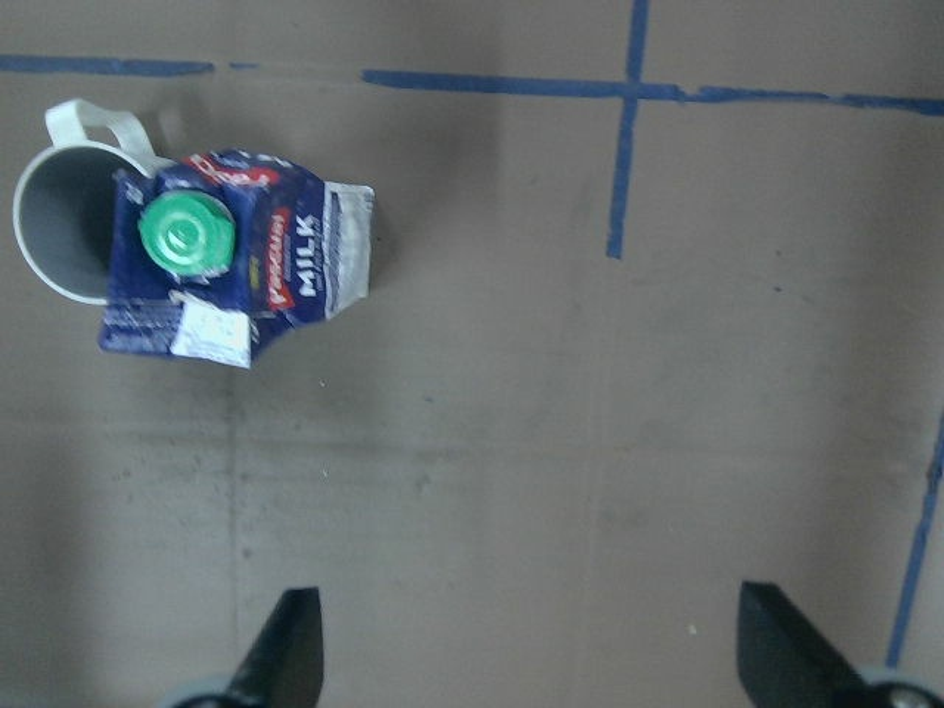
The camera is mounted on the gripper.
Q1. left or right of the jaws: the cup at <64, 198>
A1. I'm going with left.

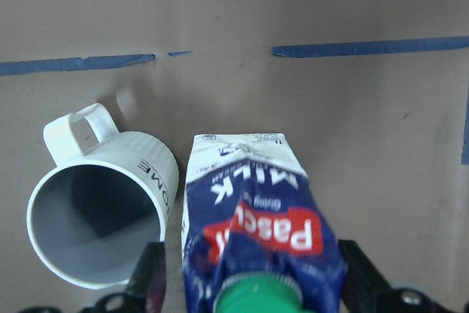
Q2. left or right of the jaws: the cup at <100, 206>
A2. I'm going with left.

